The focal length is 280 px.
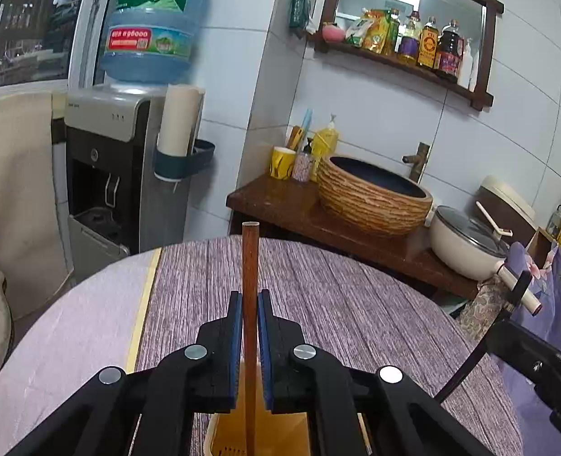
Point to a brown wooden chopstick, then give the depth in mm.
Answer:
(249, 267), 112 mm

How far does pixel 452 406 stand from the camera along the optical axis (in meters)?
0.29

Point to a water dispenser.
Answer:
(123, 160)

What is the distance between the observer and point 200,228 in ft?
3.02

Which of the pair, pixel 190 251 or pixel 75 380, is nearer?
pixel 75 380

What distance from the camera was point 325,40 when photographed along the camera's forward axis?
833 millimetres

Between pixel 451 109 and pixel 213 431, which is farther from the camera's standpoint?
pixel 451 109

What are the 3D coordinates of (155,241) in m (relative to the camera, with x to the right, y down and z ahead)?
(-0.377, 0.040, 0.785)

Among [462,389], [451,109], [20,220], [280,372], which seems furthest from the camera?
[451,109]

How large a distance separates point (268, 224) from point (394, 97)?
696 millimetres

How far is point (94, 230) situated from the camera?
697 mm

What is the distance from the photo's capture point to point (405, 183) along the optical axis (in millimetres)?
902

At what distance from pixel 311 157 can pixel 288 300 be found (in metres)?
0.67

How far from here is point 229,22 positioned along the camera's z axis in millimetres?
624

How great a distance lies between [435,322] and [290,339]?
1.699ft

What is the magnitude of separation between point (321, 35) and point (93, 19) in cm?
79.0

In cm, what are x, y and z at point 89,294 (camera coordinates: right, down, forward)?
(-26.7, 9.5, 31.8)

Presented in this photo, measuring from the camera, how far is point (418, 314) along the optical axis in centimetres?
48.6

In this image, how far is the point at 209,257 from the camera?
1.576 ft
